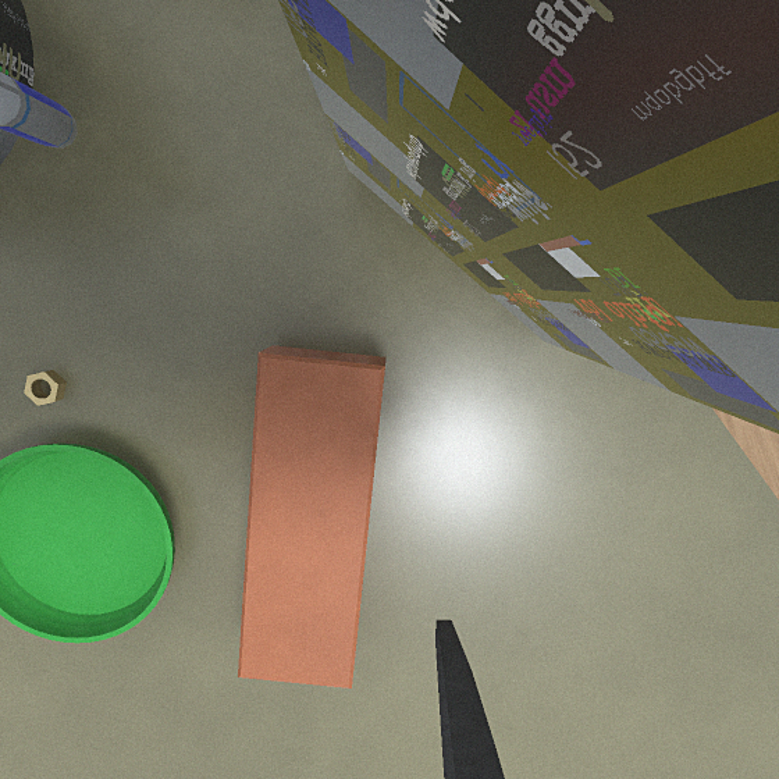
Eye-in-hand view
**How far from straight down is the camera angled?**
About 10°.

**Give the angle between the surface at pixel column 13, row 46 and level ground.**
About 82°.

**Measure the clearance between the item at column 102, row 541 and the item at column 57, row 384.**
About 1.2 centimeters.

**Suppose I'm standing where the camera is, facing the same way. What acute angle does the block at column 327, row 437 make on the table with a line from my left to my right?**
About 84°.

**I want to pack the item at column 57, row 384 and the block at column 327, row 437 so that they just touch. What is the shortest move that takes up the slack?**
About 6.4 centimeters.

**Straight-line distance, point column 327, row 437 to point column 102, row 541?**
About 8.8 centimeters.

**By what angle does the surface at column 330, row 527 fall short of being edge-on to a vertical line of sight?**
About 90°.

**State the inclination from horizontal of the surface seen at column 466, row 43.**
About 90°.

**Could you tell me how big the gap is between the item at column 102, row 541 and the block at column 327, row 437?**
About 2.5 centimeters.

